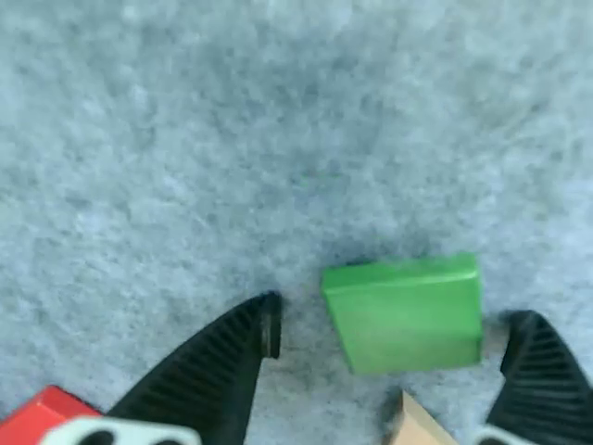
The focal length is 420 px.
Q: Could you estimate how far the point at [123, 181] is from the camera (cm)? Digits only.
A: 9.8
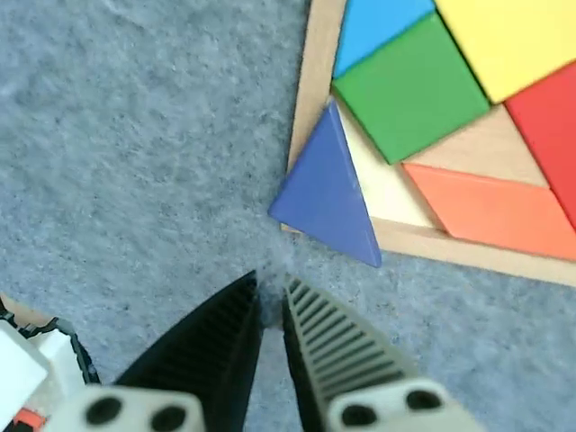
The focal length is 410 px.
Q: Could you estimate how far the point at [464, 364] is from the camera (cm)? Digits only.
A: 18.9
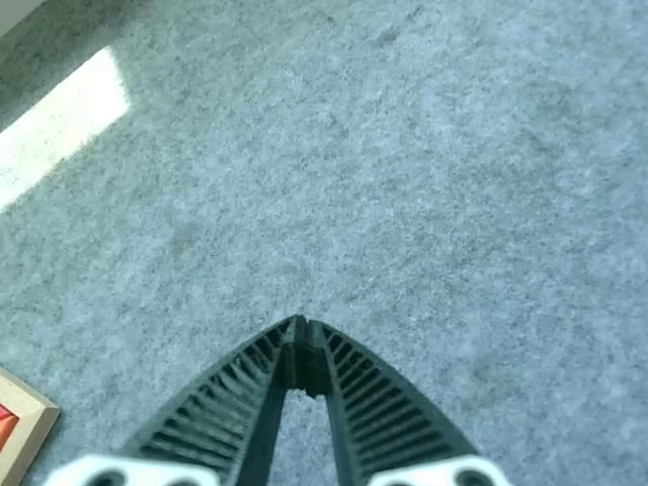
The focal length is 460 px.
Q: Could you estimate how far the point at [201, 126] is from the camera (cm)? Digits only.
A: 24.3
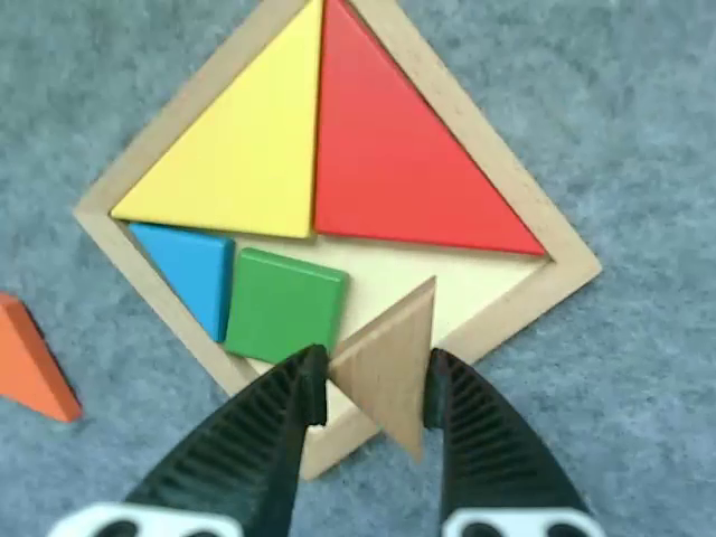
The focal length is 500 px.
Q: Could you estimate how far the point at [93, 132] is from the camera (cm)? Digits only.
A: 17.2
